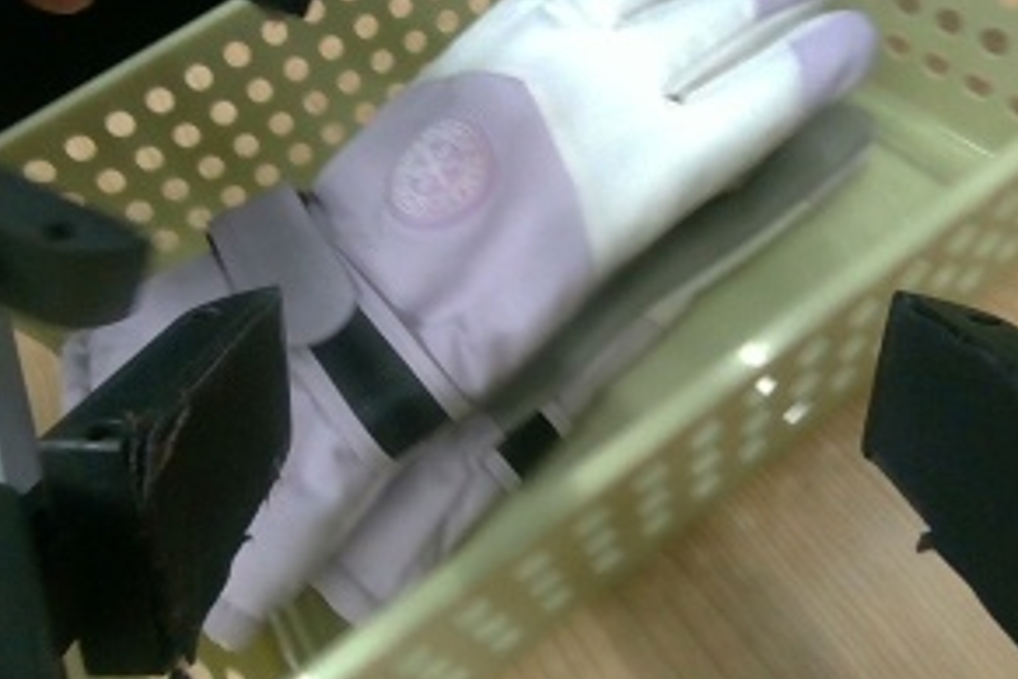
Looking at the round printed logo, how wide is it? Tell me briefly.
I'd estimate 2.9 centimetres.
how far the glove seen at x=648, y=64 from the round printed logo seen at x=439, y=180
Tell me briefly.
I get 6.3 centimetres.
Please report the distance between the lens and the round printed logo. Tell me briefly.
About 19.7 centimetres from the camera.
